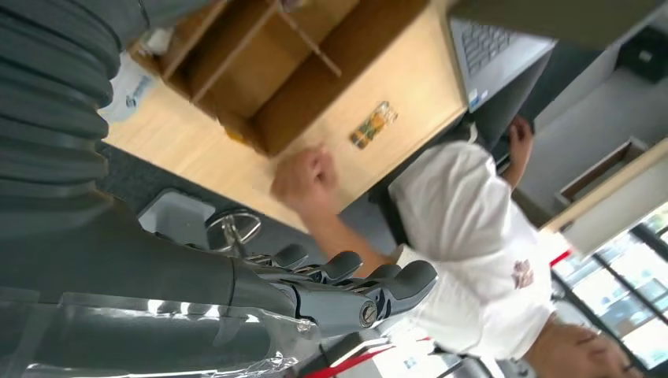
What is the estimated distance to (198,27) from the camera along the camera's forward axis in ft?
0.892

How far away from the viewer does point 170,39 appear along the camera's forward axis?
29.3 centimetres

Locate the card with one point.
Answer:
(373, 127)
